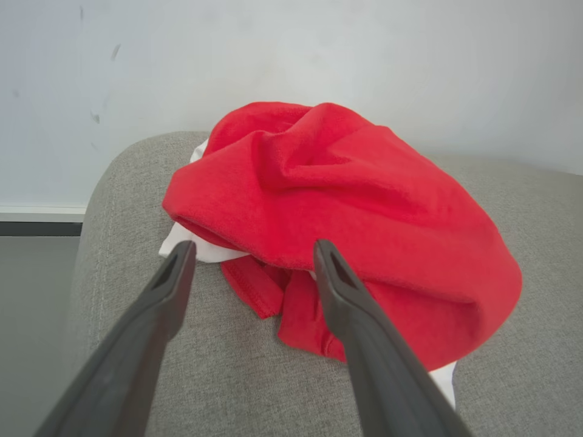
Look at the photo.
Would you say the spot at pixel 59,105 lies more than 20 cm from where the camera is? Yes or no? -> yes
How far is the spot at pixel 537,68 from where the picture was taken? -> 44.9 cm
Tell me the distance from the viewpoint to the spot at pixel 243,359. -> 14.0 cm
